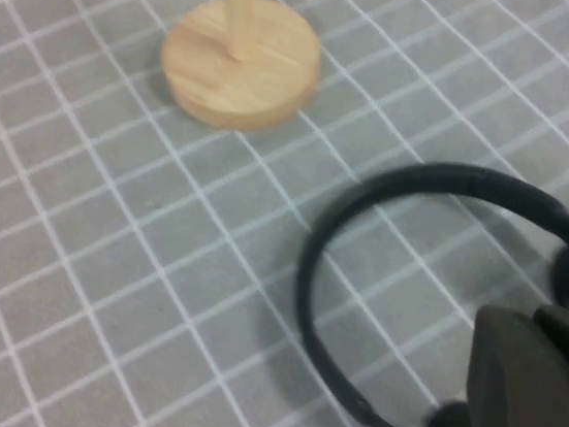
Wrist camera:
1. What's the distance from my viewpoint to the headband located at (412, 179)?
Approx. 16.0 in
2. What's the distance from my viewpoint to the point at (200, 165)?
Approx. 17.5 in
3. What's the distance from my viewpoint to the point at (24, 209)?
Approx. 16.8 in
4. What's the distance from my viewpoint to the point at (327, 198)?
Approx. 16.9 in
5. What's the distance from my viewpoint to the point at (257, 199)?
Approx. 16.9 in
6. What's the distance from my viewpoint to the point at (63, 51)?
Approx. 19.6 in
